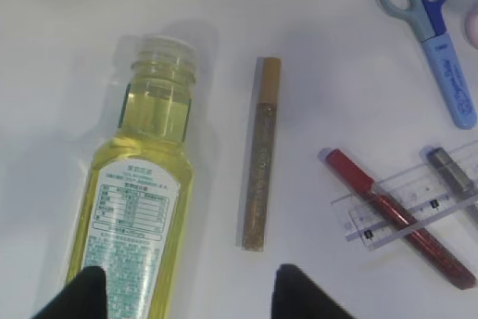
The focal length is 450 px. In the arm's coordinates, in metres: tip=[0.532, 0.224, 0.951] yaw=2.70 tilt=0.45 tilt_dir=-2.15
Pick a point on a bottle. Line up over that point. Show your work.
Bottle: at (139, 182)
Going straight down, the gripper lands at: (171, 253)
Gap right in the image ≈ -0.018 m
Gap up in the image ≈ 0.038 m
Image right, in the arm's axes = (cos(yaw), sin(yaw)) = (cos(2.70), sin(2.70)) = (-0.904, 0.427)
Image up, in the arm's axes = (-sin(yaw), cos(yaw)) = (-0.427, -0.904)
Move = gap right · image right + gap up · image up = -0.018 · (-0.904, 0.427) + 0.038 · (-0.427, -0.904) = (0.000, -0.042) m
Target = tip + move = (0.532, 0.224) + (0.000, -0.042) = (0.532, 0.182) m
Distance to move = √(0.000² + (-0.042)²) = 0.042 m
Lined up before the move (within 0.02 m)? 0.042 ≥ 0.02, so no
